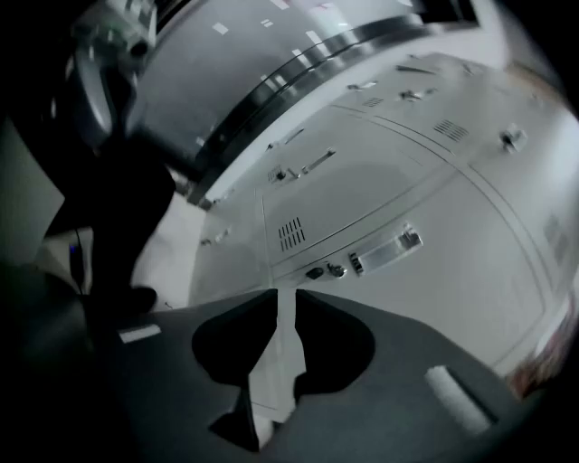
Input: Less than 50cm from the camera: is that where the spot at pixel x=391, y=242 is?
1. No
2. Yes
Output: 2
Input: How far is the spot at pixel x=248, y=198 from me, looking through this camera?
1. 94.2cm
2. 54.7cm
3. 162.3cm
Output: 2
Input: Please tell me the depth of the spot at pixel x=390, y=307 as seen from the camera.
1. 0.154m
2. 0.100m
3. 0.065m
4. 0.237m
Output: 1
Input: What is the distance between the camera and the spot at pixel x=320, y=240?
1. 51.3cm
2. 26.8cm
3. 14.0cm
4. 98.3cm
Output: 2
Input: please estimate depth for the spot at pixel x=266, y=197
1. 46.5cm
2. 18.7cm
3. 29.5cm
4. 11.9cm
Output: 1
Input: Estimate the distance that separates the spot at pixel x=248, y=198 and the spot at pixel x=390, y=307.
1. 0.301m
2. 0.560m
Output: 2
